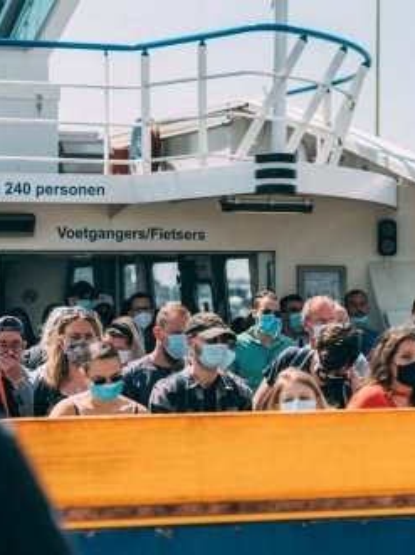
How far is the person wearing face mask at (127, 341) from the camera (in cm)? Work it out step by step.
Edge pixels: (114, 319), (137, 359)
True size ≈ 27.0 cm
Size in pixels = √((137 - 114)² + (359 - 319)²) = 46 px
Focal length ≈ 1370 px
Depth = focal length · true size / size in pixels = 1370 · 27.0 / 46 = 804.1 cm
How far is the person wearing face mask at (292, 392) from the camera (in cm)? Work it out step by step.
Edge pixels: (256, 406), (329, 406)
True size ≈ 26.9 cm
Size in pixels = 329 - 256 = 73 px
Depth = focal length · true size / size in pixels = 1370 · 26.9 / 73 = 504.8 cm
